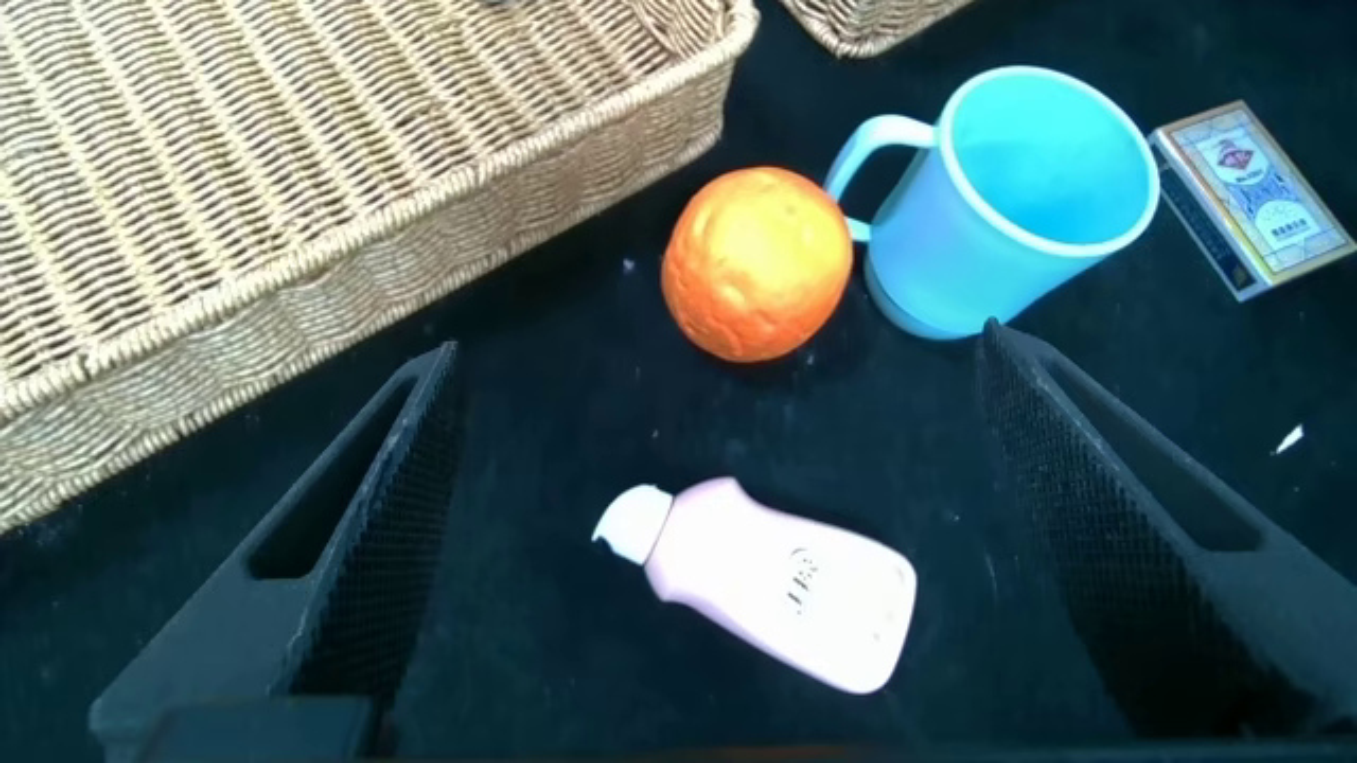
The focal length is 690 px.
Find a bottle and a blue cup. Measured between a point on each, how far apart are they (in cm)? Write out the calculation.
Bottle: at (802, 586), depth ≈ 24.2 cm
Blue cup: at (1025, 198), depth ≈ 28.8 cm
Offset across the image ≈ 18.2 cm
Depth offset = 28.8 - 24.2 = 4.6 cm
Distance = √(offset across the image² + depth offset²) = √(18.2² + 4.6²) = 18.8 cm
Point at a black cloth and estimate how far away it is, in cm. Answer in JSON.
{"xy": [562, 666], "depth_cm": 25.1}
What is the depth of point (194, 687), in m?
0.063
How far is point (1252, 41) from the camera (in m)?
0.406
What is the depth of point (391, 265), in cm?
25.3
